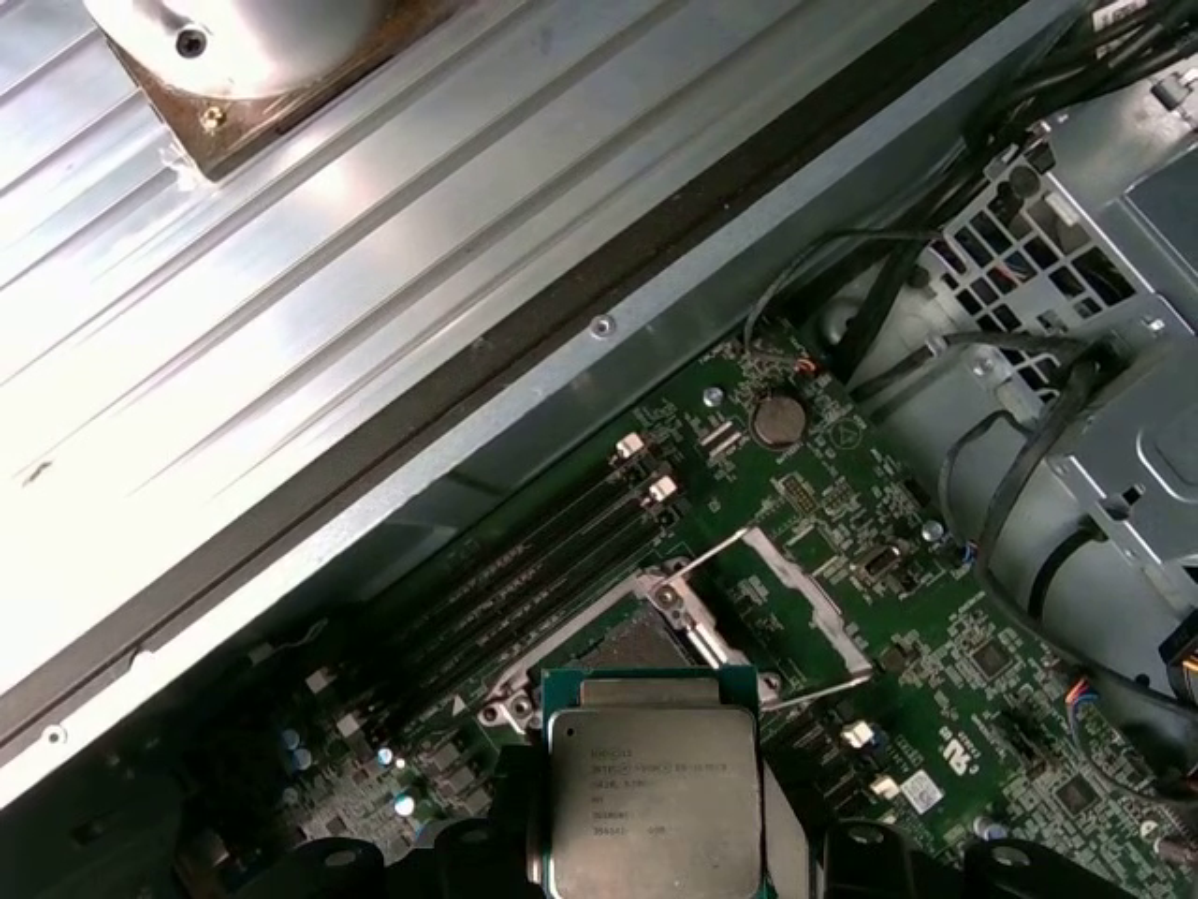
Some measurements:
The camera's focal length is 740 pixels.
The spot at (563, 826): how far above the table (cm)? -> 16.8 centimetres.
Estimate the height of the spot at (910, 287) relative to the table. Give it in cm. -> 0.0 centimetres.
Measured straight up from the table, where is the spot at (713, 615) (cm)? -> 2.9 centimetres.
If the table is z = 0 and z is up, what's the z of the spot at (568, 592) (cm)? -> 1.8 centimetres.
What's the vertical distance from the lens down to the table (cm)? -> 31.4 centimetres.
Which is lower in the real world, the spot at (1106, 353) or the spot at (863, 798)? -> The spot at (863, 798).
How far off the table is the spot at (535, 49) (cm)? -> 0.0 centimetres.
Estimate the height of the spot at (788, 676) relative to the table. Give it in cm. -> 1.6 centimetres.
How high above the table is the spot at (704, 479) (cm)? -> 1.6 centimetres.
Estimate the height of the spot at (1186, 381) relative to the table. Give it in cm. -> 9.9 centimetres.
